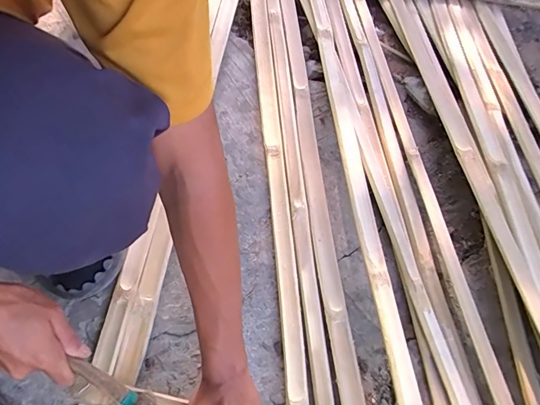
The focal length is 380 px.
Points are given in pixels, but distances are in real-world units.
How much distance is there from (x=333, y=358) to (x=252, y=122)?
39.7cm

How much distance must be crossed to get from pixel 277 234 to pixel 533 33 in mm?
716

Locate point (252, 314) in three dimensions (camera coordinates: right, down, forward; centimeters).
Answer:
(-2.5, 16.1, 54.2)

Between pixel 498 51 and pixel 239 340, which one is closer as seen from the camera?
pixel 239 340

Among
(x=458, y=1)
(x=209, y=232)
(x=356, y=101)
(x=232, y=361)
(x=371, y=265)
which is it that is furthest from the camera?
(x=458, y=1)

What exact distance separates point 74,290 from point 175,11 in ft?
1.386

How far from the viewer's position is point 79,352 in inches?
16.90

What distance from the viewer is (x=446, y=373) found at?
1.613ft

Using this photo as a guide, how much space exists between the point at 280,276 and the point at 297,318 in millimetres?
64

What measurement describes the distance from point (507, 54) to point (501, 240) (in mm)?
429

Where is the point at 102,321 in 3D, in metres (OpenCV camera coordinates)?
(-0.234, 0.167, 0.532)

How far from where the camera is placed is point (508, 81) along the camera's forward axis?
68.4 cm

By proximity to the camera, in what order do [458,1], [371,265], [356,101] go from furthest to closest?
1. [458,1]
2. [356,101]
3. [371,265]

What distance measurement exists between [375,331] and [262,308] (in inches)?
6.46

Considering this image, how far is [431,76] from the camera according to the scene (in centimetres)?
68.1

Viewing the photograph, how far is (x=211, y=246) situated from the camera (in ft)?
1.201

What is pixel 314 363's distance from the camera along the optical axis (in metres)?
0.508

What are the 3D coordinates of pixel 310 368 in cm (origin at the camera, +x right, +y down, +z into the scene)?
(5.4, 22.4, 50.7)

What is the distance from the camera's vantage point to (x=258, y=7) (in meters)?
0.746

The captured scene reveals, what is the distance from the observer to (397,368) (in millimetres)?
470

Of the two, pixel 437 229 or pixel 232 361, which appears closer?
pixel 232 361

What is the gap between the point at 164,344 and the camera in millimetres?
527
